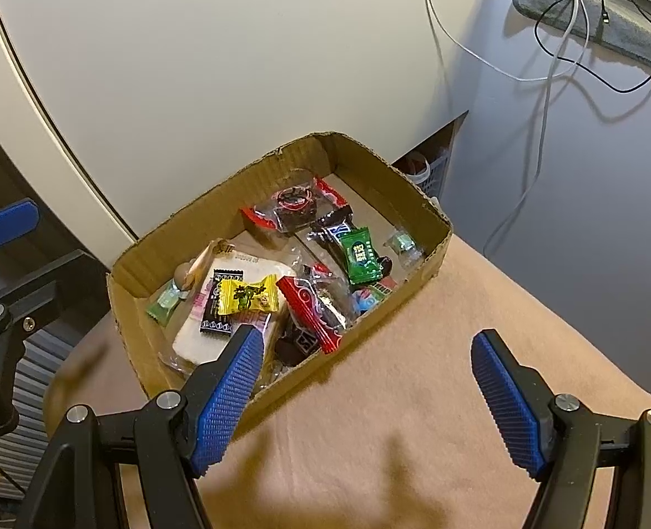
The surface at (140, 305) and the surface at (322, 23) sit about 12.9 inches from each other.
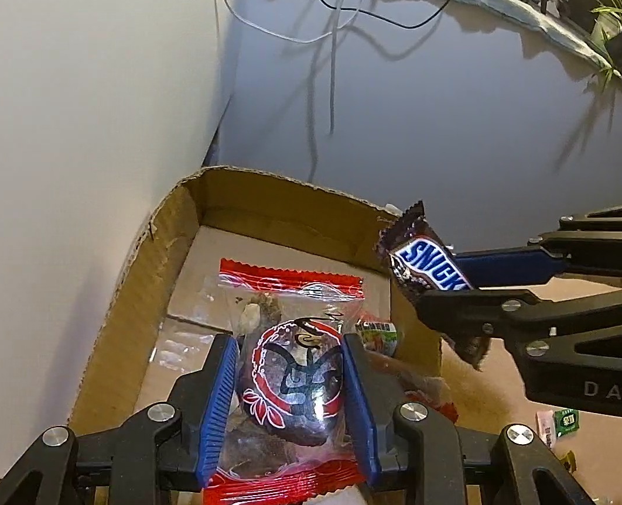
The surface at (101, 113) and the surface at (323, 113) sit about 20.4 inches from each other.
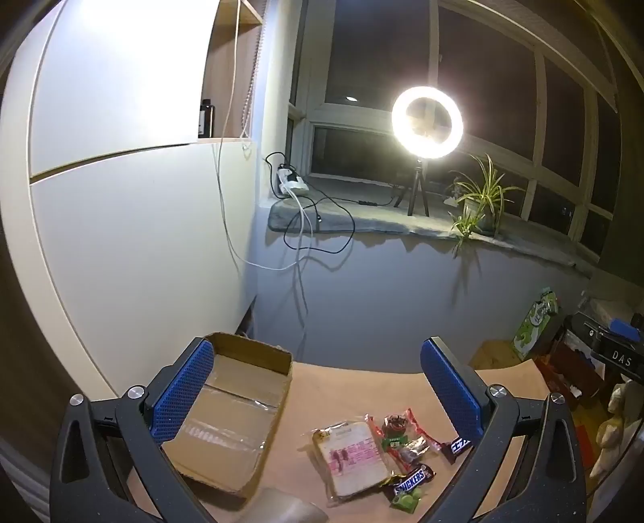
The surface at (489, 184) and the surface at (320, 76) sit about 42.5 inches from each other.
